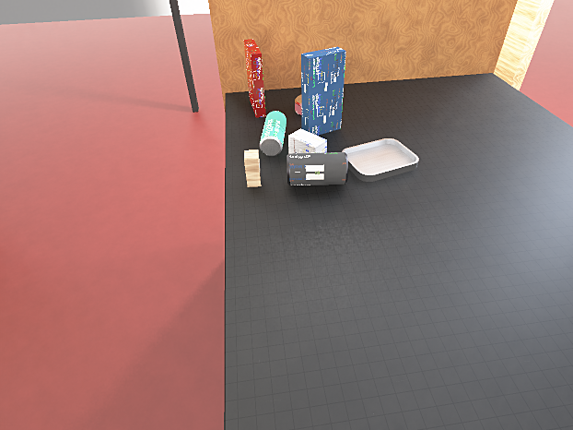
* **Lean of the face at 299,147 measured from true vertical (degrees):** 1
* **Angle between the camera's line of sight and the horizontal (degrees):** 41
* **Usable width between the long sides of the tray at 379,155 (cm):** 11
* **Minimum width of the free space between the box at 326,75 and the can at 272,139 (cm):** 4
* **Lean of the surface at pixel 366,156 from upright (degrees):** 90
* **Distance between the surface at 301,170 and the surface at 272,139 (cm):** 14
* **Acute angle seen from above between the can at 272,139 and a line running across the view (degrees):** 86
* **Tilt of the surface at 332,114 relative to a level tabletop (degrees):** 90
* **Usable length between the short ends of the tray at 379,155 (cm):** 14
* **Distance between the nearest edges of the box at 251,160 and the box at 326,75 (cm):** 20
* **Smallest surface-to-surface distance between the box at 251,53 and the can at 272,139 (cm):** 7
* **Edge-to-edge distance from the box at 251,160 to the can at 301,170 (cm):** 6
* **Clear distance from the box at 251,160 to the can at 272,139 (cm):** 8
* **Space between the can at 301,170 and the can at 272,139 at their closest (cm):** 7
